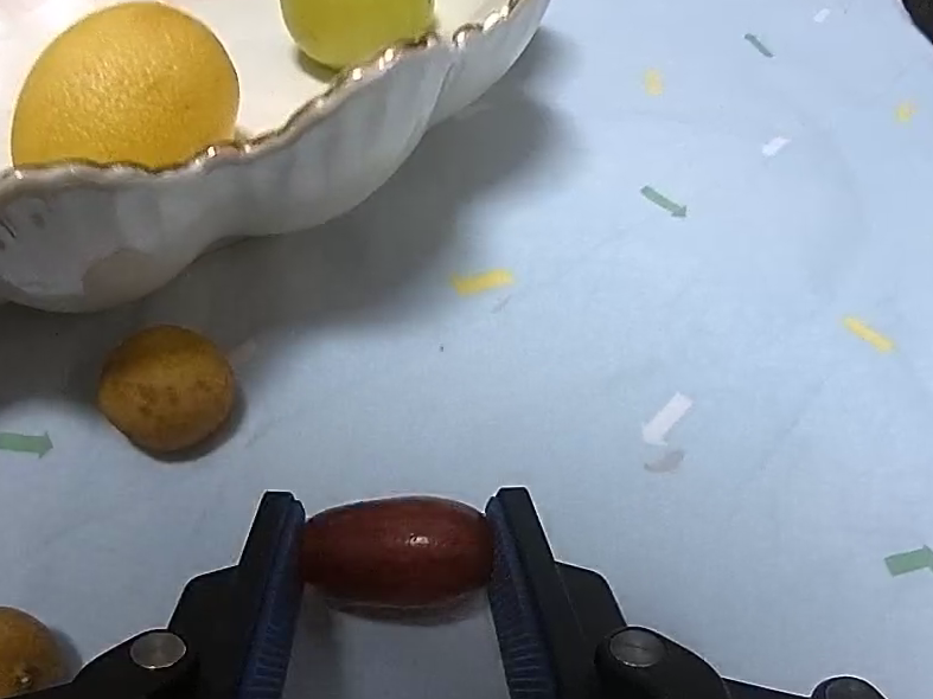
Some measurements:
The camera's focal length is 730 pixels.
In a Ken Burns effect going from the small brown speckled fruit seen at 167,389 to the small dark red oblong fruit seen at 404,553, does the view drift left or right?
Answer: right
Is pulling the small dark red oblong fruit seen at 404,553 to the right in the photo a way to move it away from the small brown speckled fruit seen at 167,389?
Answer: yes
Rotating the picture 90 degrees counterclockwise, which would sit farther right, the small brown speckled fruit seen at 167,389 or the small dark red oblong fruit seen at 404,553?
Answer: the small dark red oblong fruit
